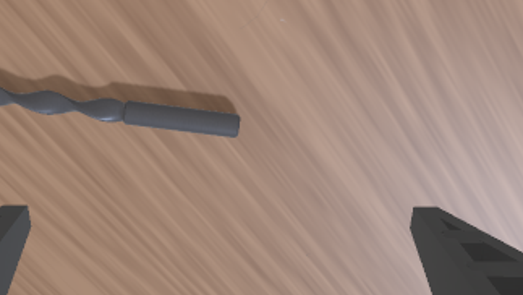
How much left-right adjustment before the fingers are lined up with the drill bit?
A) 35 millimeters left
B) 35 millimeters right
A) 35 millimeters left
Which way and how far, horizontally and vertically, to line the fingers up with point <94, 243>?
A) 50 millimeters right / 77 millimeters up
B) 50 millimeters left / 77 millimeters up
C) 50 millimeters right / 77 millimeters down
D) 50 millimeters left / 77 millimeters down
D) 50 millimeters left / 77 millimeters down
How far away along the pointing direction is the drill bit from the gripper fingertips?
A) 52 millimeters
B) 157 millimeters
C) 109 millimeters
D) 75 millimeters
D) 75 millimeters
